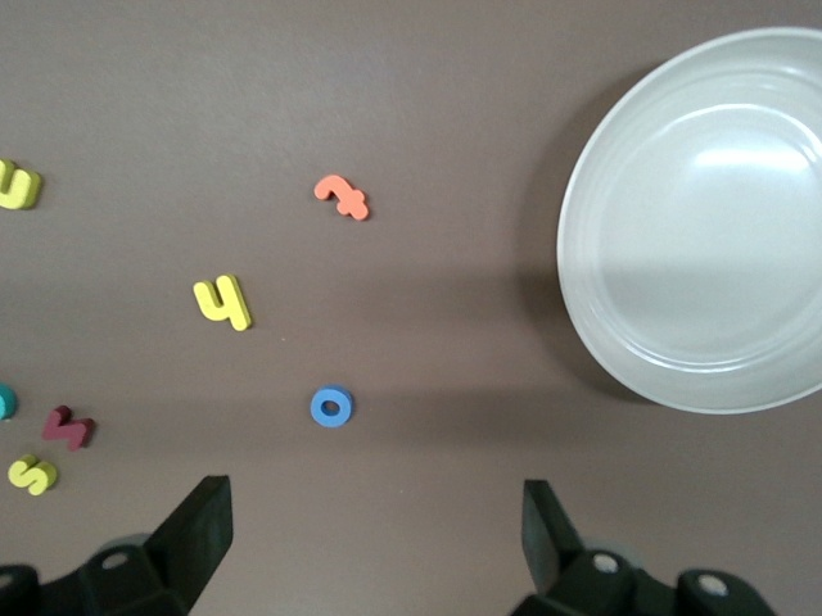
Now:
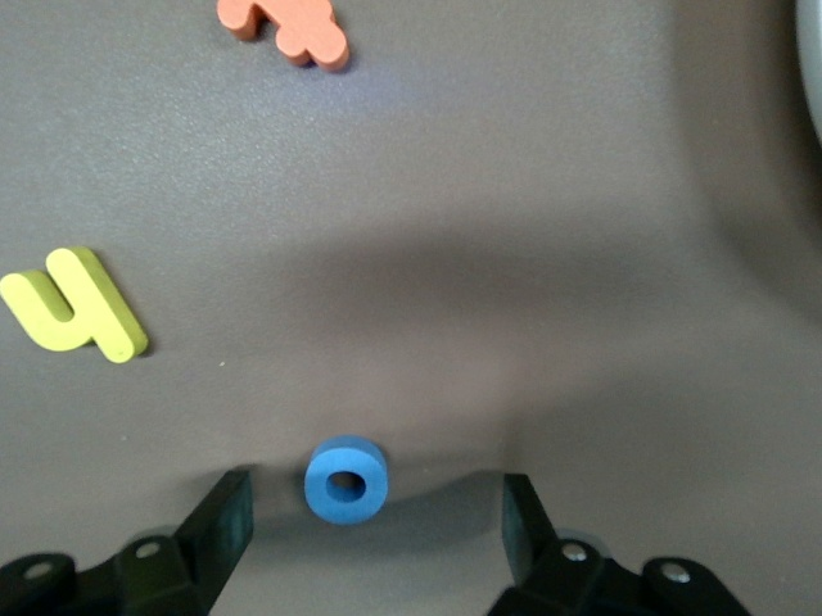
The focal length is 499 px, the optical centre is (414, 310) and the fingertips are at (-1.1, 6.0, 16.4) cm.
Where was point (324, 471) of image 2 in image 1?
[321, 399]
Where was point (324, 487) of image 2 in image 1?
[320, 407]
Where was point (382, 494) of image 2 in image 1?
[347, 414]
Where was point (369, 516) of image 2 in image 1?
[339, 424]
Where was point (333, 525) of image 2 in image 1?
[321, 426]
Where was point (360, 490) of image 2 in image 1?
[337, 411]
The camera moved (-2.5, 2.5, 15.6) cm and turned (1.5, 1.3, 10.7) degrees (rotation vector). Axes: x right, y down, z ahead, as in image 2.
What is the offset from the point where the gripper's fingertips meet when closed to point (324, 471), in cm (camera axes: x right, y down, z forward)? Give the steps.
Match in image 1: (321, 399)
Lens distortion: small
Without the rotation = (321, 399) rotated by (-1.5, -1.3, -10.7) degrees = (328, 430)
Parallax in y = 430 - 471 = -41 px
Pixels from centre = 430 - 310 = 120 px
Depth = (focal length * move down - pixels from centre * move ahead) / parallax = (499 * 2.5 - 120 * 15.6) / (-41) = (1247.5 - 1872) / (-41) = -624.5 / (-41) = 15.2 cm
Right of the camera = (x - centre x) * depth / focal length = (324 - 414) * 15.2 / 499 = -2.7 cm
Down from the camera = (y - centre y) * depth / focal length = (471 - 310) * 15.2 / 499 = 4.9 cm
From the fingertips = (right, down, depth) - fingertips = (-2.7, 4.9, 15.2) - (-1.1, 6.0, 16.4) = (-1.6, -1.1, -1.2) cm
If I closed now, would that point be between the fingertips? maybe
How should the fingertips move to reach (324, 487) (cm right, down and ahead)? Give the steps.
Match in image 1: (320, 407)
Lens distortion: small
Without the rotation = (320, 407) rotated by (-1.5, -1.3, -10.7) degrees = (329, 438)
Parallax in y = 438 - 487 = -49 px
Pixels from centre = 438 - 310 = 128 px
Depth = (focal length * move down - pixels from centre * move ahead) / parallax = (499 * 2.5 - 128 * 15.6) / (-49) = (1247.5 - 1996.8) / (-49) = -749.3 / (-49) = 15.3 cm
Right of the camera = (x - centre x) * depth / focal length = (324 - 414) * 15.3 / 499 = -2.8 cm
Down from the camera = (y - centre y) * depth / focal length = (487 - 310) * 15.3 / 499 = 5.4 cm
From the fingertips = (right, down, depth) - fingertips = (-2.8, 5.4, 15.3) - (-1.1, 6.0, 16.4) = (-1.7, -0.6, -1.1) cm
If I closed now, would that point be between the fingertips? yes
